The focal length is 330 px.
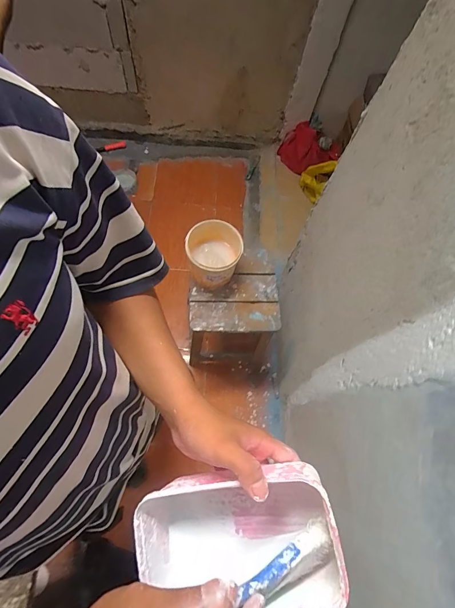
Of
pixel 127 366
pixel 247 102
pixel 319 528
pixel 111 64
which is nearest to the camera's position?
pixel 319 528

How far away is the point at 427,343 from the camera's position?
553mm

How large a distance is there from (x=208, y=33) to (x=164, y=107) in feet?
1.39

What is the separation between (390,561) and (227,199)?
5.242ft

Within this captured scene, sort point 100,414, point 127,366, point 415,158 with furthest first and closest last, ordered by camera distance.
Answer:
point 415,158 > point 127,366 > point 100,414

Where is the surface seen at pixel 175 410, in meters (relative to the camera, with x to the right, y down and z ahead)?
(-0.055, 0.114, 0.351)

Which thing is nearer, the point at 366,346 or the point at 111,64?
the point at 366,346

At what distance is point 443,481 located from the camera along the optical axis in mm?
503

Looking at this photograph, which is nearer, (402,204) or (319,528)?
(319,528)

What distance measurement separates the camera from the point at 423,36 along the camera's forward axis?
621 mm

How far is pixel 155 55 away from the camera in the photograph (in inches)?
55.44

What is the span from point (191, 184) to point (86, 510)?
160.6cm

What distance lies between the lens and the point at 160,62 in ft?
4.74

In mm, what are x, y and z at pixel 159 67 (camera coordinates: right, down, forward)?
(-303, -1056, 1468)

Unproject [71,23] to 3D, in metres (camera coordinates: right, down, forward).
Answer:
(-0.609, -1.092, 1.276)

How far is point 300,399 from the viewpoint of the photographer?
1.22 metres

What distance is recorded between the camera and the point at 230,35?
1306 mm

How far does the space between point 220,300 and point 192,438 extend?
0.75 m

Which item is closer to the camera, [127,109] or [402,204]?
[402,204]

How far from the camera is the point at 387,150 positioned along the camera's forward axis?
0.71 metres

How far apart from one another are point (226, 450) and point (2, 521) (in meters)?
0.19

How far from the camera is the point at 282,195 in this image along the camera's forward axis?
179.4 centimetres

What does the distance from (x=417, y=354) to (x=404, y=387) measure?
72 millimetres
